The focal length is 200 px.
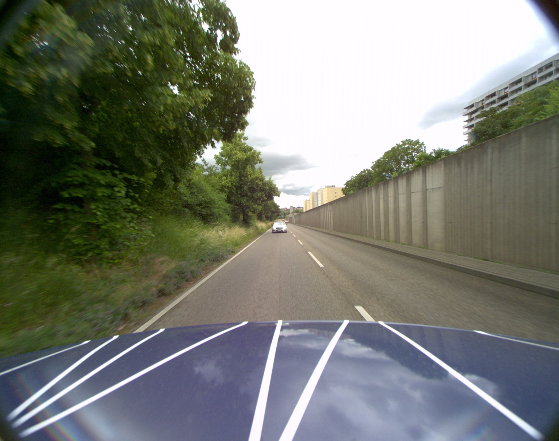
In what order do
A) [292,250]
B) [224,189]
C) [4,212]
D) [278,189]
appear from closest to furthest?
[4,212] < [292,250] < [224,189] < [278,189]

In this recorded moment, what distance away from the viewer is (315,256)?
879 centimetres

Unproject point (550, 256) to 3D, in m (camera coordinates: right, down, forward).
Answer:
(5.72, 0.71, 4.17)

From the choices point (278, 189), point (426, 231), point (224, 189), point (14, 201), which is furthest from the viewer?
point (278, 189)

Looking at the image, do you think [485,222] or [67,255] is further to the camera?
[485,222]

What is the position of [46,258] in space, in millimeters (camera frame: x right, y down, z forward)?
(-5014, 773, 4211)

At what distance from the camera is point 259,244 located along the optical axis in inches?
554

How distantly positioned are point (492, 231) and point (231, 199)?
775 inches

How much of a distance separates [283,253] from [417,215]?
6.15 m

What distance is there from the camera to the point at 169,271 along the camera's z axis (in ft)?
17.7

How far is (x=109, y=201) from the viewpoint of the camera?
499cm

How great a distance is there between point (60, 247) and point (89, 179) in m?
1.58

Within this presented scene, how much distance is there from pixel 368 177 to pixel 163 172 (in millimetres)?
78075

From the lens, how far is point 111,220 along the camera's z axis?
4.78 m

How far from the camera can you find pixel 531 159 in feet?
14.4

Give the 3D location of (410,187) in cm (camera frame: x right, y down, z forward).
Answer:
(563, -152, 852)

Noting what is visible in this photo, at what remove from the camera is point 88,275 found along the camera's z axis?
4330 millimetres

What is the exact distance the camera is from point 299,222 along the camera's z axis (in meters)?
60.3

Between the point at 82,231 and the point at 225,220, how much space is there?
11.0 metres

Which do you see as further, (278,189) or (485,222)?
(278,189)

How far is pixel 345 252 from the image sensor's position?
9.64 metres

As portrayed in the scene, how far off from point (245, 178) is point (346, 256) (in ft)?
55.5

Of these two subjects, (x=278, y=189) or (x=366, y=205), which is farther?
(x=278, y=189)
